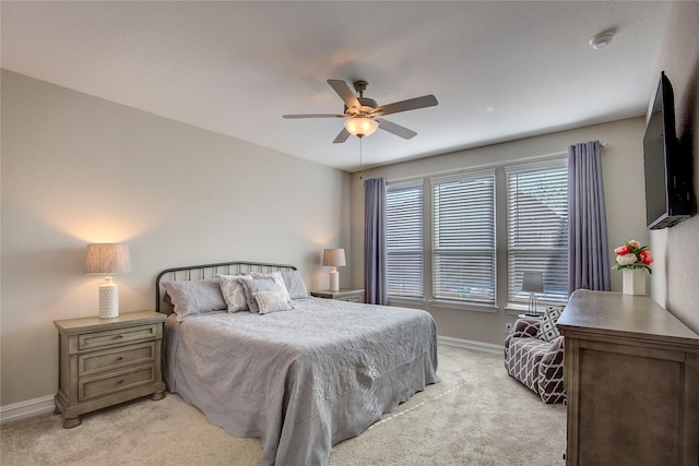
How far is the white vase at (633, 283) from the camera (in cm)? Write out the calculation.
Opposite edges: (635, 268), (635, 295)
Real size ≈ 22.5 cm
Size in pixels = 295 - 268 = 27 px
Focal length ≈ 350 px
Depth = focal length × real size / size in pixels = 350 × 22.5 / 27 = 291.7 cm
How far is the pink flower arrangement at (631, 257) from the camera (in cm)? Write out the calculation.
Opposite edges: (614, 259), (653, 259)
Real size ≈ 31.4 cm
Size in pixels = 653 - 614 = 39 px
Depth = focal length × real size / size in pixels = 350 × 31.4 / 39 = 281.8 cm
